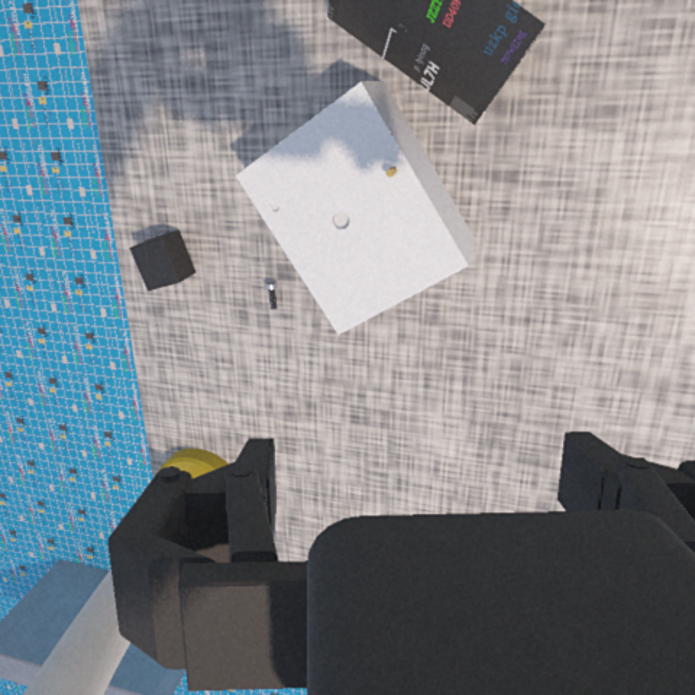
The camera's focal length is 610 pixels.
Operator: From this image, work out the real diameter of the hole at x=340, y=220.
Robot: approx. 0.012 m
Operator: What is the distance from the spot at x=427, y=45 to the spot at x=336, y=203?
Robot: approx. 0.109 m
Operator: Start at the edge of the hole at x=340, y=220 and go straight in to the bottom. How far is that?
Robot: approx. 0.005 m
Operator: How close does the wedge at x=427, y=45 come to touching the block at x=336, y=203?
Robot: approx. 0.011 m
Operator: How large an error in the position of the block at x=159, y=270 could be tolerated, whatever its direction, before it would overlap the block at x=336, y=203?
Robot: approx. 0.101 m
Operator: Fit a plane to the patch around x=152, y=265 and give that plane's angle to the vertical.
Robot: approx. 90 deg
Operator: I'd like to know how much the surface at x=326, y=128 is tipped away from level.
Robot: approx. 0 deg
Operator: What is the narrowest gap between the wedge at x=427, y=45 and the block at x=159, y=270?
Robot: approx. 0.199 m
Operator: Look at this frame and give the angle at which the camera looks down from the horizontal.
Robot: approx. 62 deg
